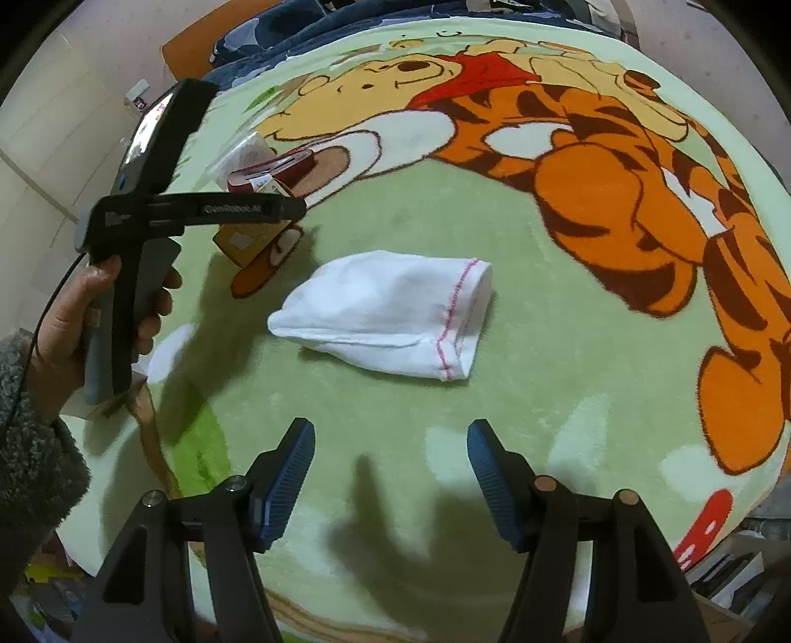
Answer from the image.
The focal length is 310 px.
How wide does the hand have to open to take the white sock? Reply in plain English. Roughly 7.1 cm.
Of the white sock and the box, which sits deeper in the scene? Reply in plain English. The farther one is the box.
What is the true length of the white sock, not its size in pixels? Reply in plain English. It comes to about 12.0 cm.
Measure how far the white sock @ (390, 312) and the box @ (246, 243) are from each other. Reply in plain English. I get 16.8 cm.
